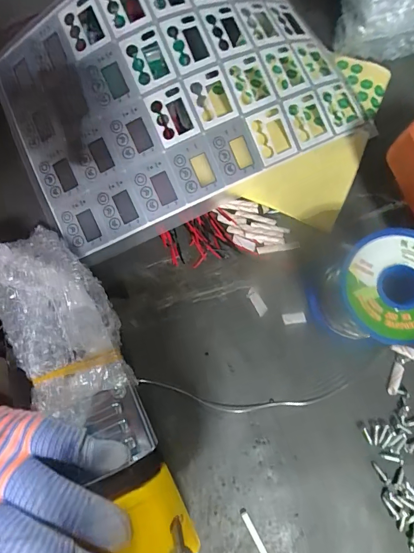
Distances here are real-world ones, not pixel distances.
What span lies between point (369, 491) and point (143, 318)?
0.622 feet

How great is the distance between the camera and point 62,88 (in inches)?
10.27

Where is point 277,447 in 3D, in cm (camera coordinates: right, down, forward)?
(4.7, 11.6, 24.4)

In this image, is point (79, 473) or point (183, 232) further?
point (183, 232)

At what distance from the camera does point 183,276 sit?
0.269m

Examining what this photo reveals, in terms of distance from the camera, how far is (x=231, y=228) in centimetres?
28.0

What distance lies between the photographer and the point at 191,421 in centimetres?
24.6

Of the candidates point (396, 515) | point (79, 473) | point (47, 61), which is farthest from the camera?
point (47, 61)

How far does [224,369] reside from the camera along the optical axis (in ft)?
0.830

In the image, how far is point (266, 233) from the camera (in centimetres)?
28.0

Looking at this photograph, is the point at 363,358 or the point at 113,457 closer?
the point at 113,457

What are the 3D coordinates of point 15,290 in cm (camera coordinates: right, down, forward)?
(-12.3, 0.9, 21.9)

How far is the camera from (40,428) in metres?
0.190

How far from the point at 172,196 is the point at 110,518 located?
0.208m

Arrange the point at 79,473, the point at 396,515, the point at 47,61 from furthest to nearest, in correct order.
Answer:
the point at 47,61
the point at 396,515
the point at 79,473

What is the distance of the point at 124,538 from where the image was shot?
0.175 metres

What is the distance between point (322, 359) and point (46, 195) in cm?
24.2

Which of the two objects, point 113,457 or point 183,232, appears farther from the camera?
point 183,232

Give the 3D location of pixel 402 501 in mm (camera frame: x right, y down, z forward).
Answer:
(126, 147, 238)

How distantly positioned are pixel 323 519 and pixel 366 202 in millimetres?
228

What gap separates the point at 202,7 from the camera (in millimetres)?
275

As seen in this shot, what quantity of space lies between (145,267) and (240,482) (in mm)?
163

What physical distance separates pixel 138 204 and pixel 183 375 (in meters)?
0.131
